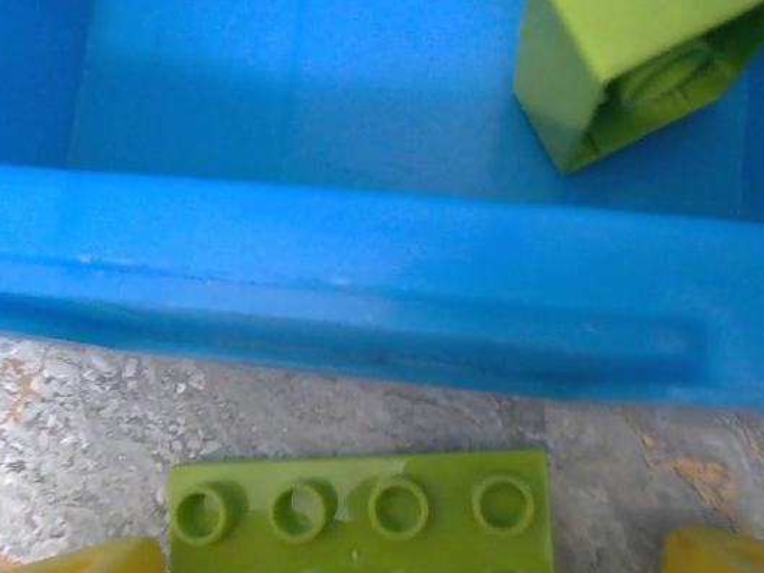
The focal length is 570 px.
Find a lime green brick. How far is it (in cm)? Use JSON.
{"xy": [393, 553], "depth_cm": 9.0}
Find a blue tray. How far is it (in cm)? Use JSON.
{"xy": [296, 237], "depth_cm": 4.9}
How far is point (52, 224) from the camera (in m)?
0.05
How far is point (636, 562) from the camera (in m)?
0.10
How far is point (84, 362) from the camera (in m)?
0.11
